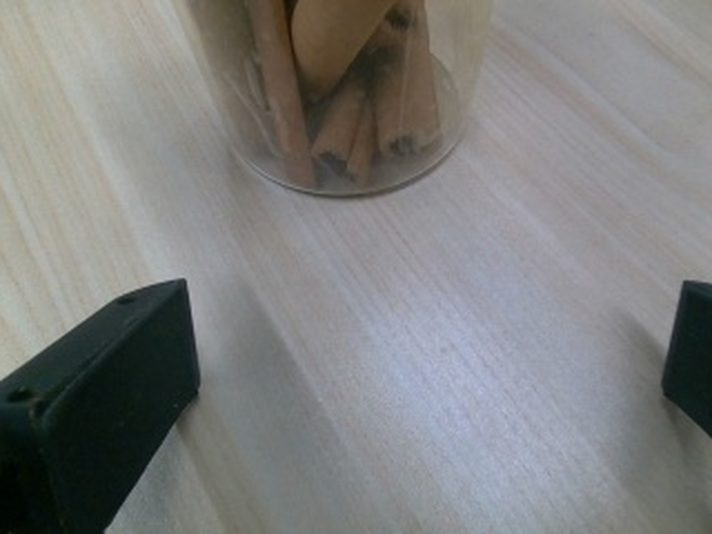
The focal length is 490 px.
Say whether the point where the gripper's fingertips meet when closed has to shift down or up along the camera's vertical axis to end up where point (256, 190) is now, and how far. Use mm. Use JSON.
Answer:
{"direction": "up", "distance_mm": 25}

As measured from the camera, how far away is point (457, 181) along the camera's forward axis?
0.385 ft

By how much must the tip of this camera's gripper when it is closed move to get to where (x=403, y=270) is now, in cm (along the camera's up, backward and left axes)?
(0.6, 0.4, 0.5)

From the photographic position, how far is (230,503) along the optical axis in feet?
0.289

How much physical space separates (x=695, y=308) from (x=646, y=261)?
3.4 centimetres

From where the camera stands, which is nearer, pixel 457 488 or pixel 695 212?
pixel 457 488

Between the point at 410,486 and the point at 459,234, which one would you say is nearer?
the point at 410,486

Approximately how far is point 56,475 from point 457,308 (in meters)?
0.073

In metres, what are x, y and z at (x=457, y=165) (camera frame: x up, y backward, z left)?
(0.025, -0.119, -0.025)

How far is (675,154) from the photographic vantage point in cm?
11.7

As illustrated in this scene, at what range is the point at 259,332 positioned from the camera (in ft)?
0.336

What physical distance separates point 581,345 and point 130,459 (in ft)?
0.274

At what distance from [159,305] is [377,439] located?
4.6 centimetres

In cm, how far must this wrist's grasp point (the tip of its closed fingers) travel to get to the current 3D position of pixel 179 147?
7.3

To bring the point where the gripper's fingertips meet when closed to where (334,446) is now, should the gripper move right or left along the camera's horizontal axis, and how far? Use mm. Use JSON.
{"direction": "left", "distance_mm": 20}

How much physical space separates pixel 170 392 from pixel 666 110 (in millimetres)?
137

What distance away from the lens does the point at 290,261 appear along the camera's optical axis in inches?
4.32

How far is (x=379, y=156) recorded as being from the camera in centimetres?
10.8

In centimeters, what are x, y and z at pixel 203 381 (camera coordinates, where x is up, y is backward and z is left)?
(-2.3, -9.9, 3.0)

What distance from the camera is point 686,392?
75 mm

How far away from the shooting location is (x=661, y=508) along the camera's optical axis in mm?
83

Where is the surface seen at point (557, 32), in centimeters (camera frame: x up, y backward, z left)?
(7.0, -14.0, -6.0)

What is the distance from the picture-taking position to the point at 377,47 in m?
0.089

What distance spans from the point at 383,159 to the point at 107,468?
3.05 inches

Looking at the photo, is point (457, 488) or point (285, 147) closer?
point (457, 488)
